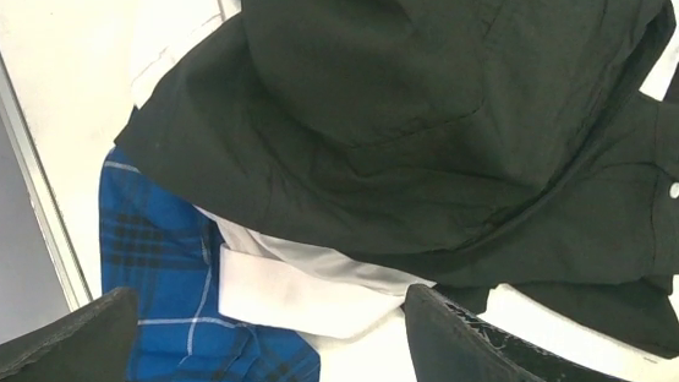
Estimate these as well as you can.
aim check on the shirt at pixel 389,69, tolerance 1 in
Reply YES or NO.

NO

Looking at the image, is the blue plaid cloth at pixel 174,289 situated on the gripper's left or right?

left

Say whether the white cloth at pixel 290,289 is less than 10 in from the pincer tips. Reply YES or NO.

YES

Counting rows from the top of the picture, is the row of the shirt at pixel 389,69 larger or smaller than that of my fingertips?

smaller

